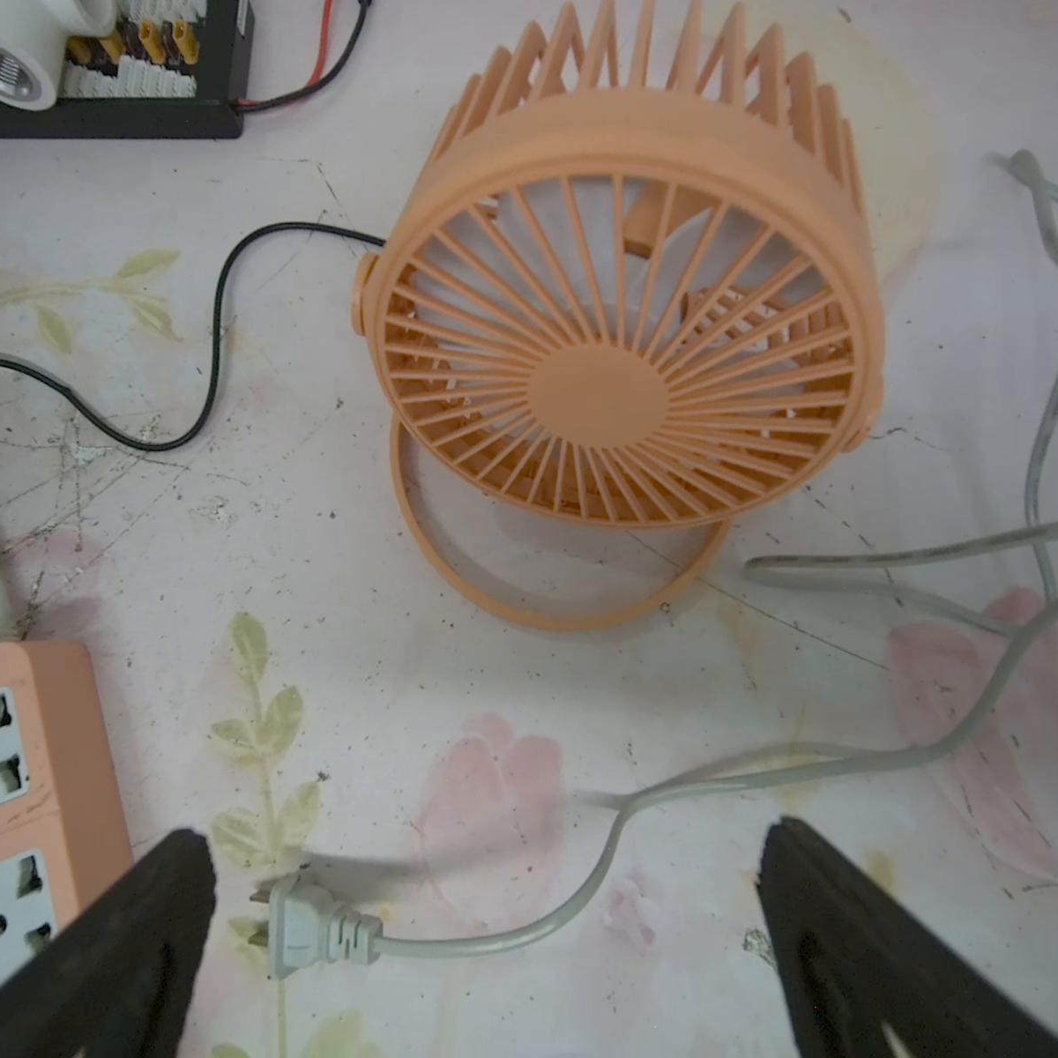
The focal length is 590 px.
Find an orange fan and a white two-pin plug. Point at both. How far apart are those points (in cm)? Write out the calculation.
Orange fan: at (621, 302), depth ≈ 13.2 cm
White two-pin plug: at (315, 931), depth ≈ 19.4 cm
Gap in the image plane ≈ 19.1 cm
Depth gap = 19.4 − 13.2 = 6.2 cm
Total distance = √(gap in the image plane² + depth gap²) = √(19.1² + 6.2²) = 20.1 cm
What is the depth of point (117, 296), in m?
0.260
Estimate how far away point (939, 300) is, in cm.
25.5
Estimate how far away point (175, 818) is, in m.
0.220
